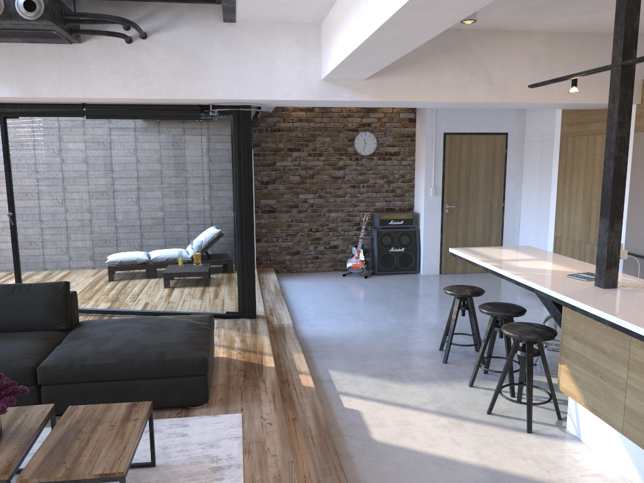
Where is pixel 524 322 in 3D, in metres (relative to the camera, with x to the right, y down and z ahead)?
(1.40, 0.51, 3.87)

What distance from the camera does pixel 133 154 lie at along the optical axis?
17.9ft

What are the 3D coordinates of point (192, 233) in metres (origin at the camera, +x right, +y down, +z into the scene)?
(-1.27, -0.16, 5.49)

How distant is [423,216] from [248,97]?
433 centimetres

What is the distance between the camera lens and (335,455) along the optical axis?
3.16 meters

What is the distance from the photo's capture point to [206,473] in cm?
279

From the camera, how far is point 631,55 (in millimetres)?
3430

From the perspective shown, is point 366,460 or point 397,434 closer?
point 366,460

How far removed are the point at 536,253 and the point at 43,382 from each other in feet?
13.2

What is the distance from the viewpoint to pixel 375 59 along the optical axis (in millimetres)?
3781

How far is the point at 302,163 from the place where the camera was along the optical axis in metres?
8.41

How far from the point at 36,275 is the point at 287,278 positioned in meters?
3.51

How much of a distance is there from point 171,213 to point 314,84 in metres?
1.91

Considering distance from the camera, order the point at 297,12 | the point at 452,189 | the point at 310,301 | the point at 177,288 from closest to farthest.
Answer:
the point at 297,12
the point at 177,288
the point at 310,301
the point at 452,189

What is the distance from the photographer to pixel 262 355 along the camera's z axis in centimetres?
449

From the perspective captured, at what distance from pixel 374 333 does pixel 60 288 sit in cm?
300

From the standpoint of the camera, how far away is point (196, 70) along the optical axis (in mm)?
4584

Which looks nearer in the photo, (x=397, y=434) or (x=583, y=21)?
(x=397, y=434)

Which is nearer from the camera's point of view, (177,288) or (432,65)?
(432,65)

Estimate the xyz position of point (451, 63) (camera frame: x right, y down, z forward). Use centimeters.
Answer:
(113, -164, 489)

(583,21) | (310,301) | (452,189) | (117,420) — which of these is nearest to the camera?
(117,420)

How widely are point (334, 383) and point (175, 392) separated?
1.39 meters

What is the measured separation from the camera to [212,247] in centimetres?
548
